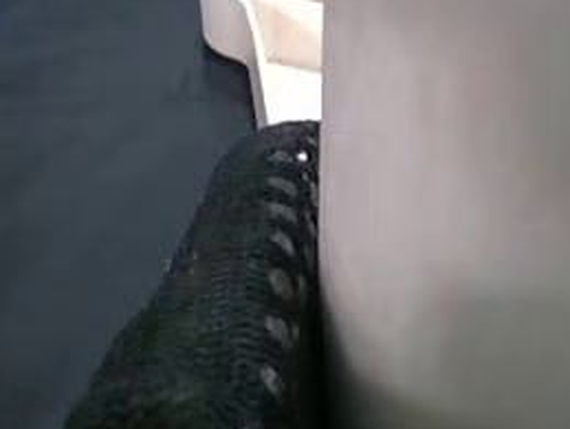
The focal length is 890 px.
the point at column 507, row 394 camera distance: 60 millimetres
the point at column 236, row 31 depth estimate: 399 millimetres
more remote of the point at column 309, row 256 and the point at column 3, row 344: the point at column 3, row 344
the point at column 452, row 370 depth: 61 millimetres
